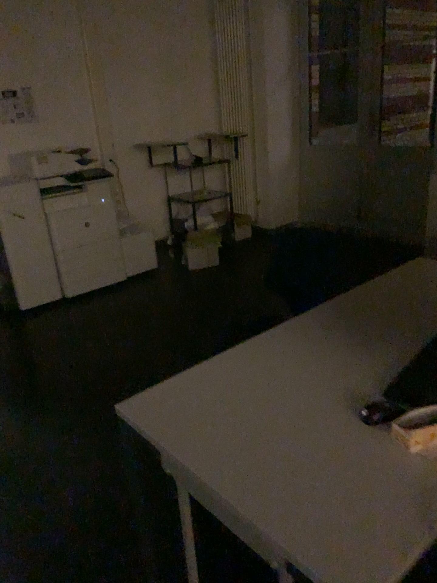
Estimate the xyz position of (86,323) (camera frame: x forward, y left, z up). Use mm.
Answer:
(3609, 966, -282)

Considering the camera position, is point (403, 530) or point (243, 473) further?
point (243, 473)

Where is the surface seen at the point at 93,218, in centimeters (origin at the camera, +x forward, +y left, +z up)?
(406, 103, 55)

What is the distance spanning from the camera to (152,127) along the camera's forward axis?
499 centimetres

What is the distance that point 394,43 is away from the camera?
14.3ft

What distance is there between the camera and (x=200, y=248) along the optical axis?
4.64 m

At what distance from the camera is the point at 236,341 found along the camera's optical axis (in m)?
2.46

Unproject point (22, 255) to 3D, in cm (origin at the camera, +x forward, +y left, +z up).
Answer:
(380, 151, 23)

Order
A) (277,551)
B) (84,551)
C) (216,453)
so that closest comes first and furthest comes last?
1. (277,551)
2. (216,453)
3. (84,551)

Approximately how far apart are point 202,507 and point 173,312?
2354 millimetres

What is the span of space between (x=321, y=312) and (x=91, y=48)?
3.86m

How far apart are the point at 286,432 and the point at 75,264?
3.25 meters

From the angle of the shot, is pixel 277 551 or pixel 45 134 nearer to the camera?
pixel 277 551

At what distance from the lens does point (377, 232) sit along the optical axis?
16.0ft

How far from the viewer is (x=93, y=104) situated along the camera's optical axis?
183 inches

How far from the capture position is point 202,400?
1.31 metres

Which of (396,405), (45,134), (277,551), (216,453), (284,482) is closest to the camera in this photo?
(277,551)

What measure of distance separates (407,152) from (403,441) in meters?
4.00

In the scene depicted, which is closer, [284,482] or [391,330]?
[284,482]

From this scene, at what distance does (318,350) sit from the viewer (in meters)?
1.52

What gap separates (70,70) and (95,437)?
346 cm

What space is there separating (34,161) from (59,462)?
2.58 m

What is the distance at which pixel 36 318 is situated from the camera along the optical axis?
3824mm
